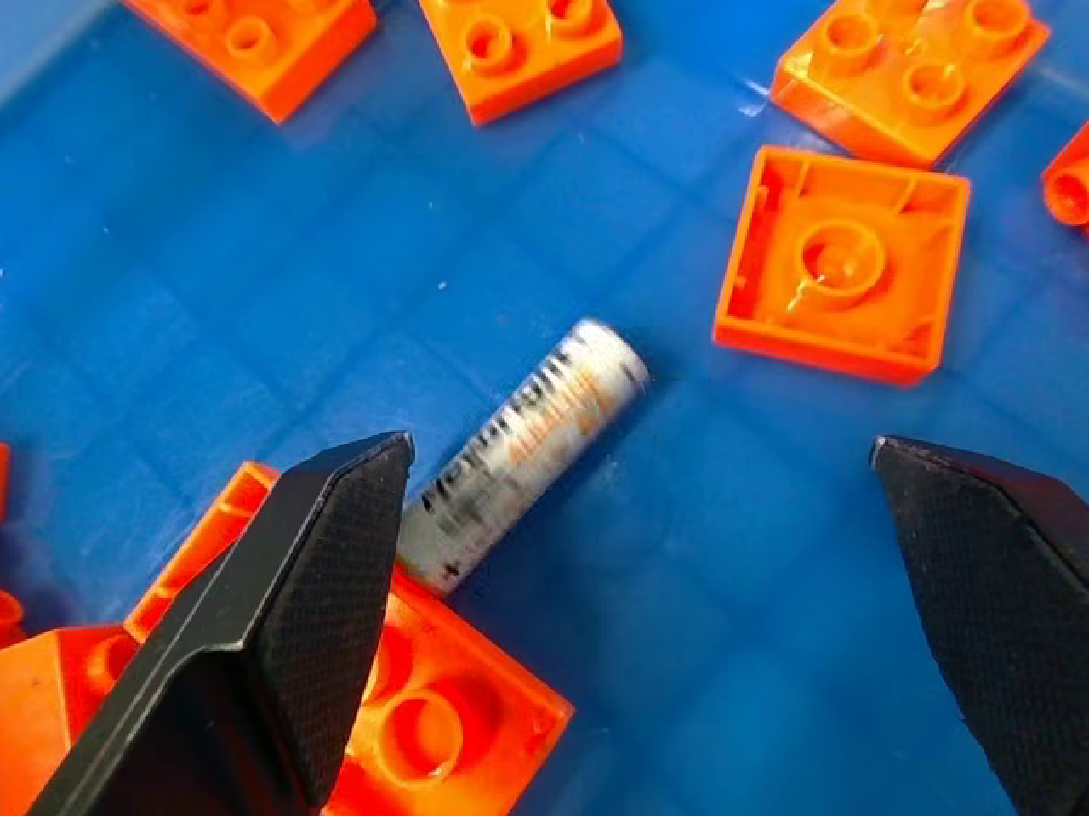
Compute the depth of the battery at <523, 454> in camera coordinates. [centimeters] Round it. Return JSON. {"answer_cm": 11}
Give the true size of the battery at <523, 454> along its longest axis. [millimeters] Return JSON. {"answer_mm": 51}
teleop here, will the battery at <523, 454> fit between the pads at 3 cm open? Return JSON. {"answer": true}
